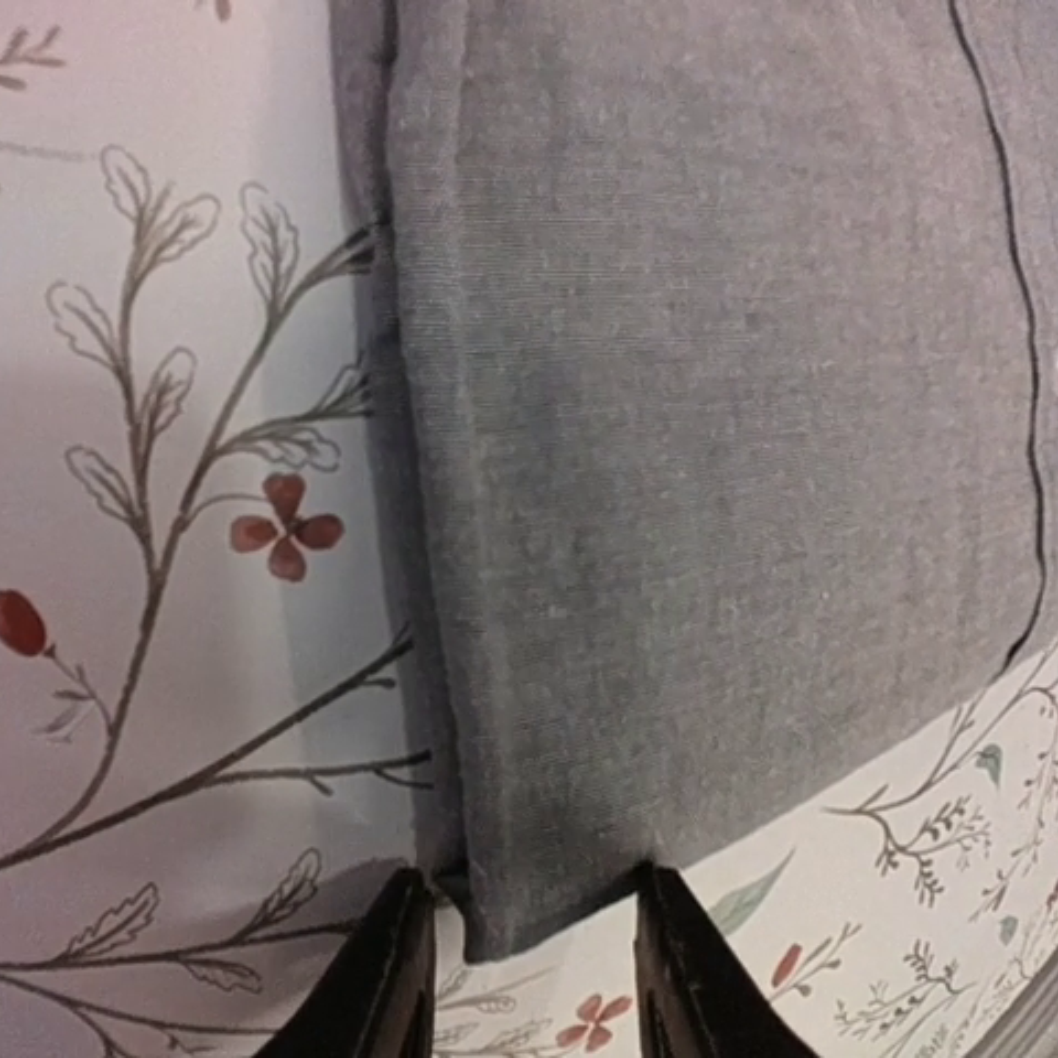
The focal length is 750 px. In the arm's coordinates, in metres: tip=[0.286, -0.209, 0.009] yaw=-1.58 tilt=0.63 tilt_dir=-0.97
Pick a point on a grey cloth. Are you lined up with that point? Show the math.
Grey cloth: at (739, 276)
Going straight down, the gripper lands at: (535, 899)
Error right in the picture ≈ 0.030 m
Error up in the picture ≈ 0.084 m
Picture right, in the arm's axes = (cos(yaw), sin(yaw)) = (cos(-1.58), sin(-1.58)) = (-0.009, -1.000)
Picture up, in the arm's axes = (-sin(yaw), cos(yaw)) = (1.000, -0.009)
Move = error right * picture right + error up * picture up = 0.030 * (-0.009, -1.000) + 0.084 * (1.000, -0.009) = (0.084, -0.031) m
Target = tip + move = (0.286, -0.209) + (0.084, -0.031) = (0.370, -0.240) m
Distance to move = sqrt(0.084^2 + (-0.031)^2) = 0.090 m
Lined up (within 0.02 m)? 0.090 >= 0.02, so no
